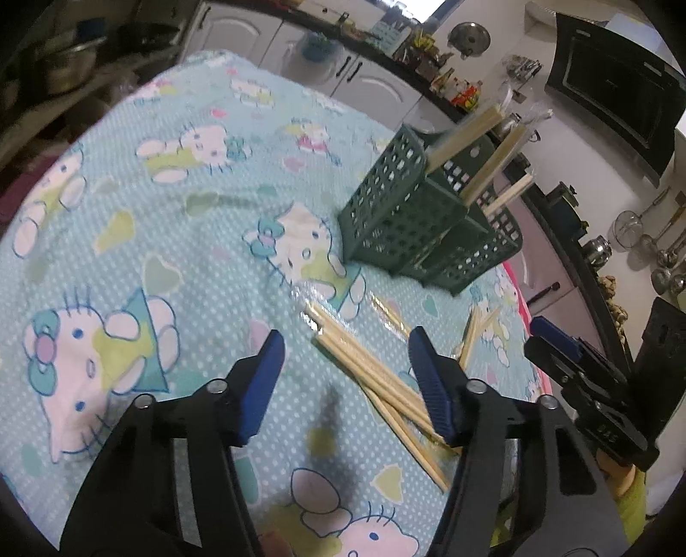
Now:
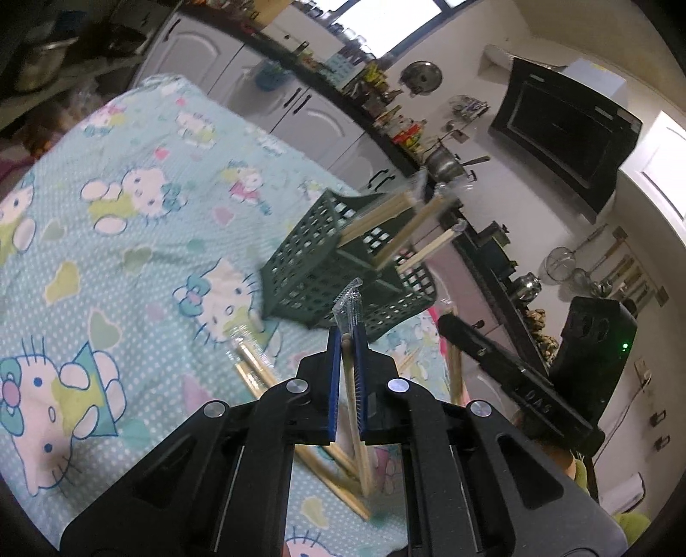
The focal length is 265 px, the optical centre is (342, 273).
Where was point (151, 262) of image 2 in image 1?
[217, 206]
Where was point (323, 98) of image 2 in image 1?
[375, 64]
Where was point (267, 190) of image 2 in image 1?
[335, 143]
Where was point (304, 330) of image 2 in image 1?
[387, 277]
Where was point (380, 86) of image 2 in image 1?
[429, 50]
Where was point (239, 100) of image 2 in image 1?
[290, 72]
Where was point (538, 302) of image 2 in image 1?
[609, 268]
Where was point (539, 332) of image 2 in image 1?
[610, 301]
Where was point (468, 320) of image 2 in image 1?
[544, 283]
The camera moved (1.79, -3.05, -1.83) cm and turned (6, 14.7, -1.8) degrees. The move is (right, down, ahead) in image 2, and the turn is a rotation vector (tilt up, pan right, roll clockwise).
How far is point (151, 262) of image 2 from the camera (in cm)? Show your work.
Same point in image 1: (217, 206)
Lens distortion: too large to triangulate
Estimated depth ≈ 18.7 cm
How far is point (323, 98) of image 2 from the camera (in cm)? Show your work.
Same point in image 1: (375, 64)
Lens distortion: too large to triangulate
Estimated depth ≈ 113.7 cm
